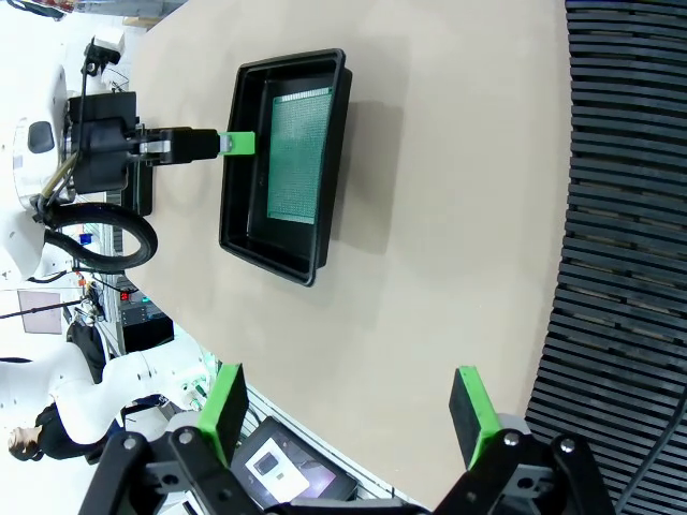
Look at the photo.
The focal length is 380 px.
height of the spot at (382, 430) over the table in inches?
0.0 inches

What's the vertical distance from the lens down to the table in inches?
10.3 inches

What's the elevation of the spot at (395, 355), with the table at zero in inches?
0.0 inches

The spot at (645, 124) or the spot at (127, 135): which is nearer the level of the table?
The spot at (645, 124)

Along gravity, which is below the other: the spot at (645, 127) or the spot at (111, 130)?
The spot at (645, 127)

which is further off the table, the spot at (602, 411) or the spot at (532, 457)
The spot at (532, 457)

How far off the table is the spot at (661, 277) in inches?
1.0 inches

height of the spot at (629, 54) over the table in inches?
0.8 inches

